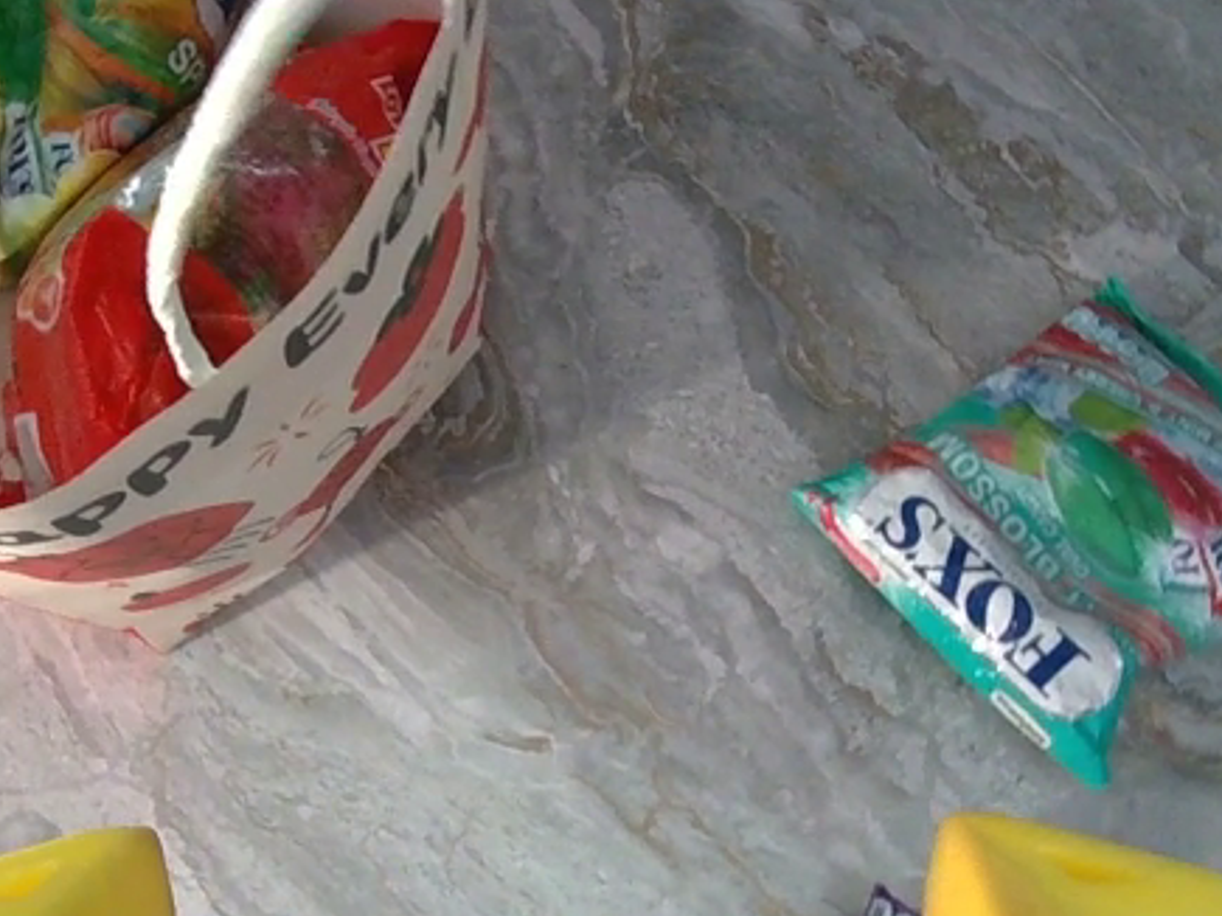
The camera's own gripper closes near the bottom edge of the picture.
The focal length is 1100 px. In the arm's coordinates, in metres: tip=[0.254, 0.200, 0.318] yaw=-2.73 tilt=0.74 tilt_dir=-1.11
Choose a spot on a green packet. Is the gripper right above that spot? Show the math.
Green packet: pixel (60, 37)
Spot straight below the gripper: (592, 815)
Error right in the picture ≈ -0.139 m
Error up in the picture ≈ 0.210 m
Picture right, in the arm's axes = (cos(yaw), sin(yaw)) = (cos(-2.73), sin(-2.73)) = (-0.916, -0.400)
Picture up, in the arm's axes = (-sin(yaw), cos(yaw)) = (0.400, -0.916)
Move = error right * picture right + error up * picture up = -0.139 * (-0.916, -0.400) + 0.210 * (0.400, -0.916) = (0.211, -0.137) m
Goal = tip + move = (0.254, 0.200) + (0.211, -0.137) = (0.465, 0.063) m
Distance to move = sqrt(0.211^2 + (-0.137)^2) = 0.252 m
Lined up (within 0.02 m)? 0.252 >= 0.02, so no
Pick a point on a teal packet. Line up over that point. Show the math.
Teal packet: pixel (1096, 521)
Spot straight below the gripper: (592, 815)
Error right in the picture ≈ 0.170 m
Error up in the picture ≈ 0.089 m
Picture right, in the arm's axes = (cos(yaw), sin(yaw)) = (cos(-2.73), sin(-2.73)) = (-0.916, -0.400)
Picture up, in the arm's axes = (-sin(yaw), cos(yaw)) = (0.400, -0.916)
Move = error right * picture right + error up * picture up = 0.170 * (-0.916, -0.400) + 0.089 * (0.400, -0.916) = (-0.120, -0.150) m
Goal = tip + move = (0.254, 0.200) + (-0.120, -0.150) = (0.134, 0.050) m
Distance to move = sqrt((-0.120)^2 + (-0.150)^2) = 0.192 m
Lined up already (within 0.02 m)? 0.192 >= 0.02, so no
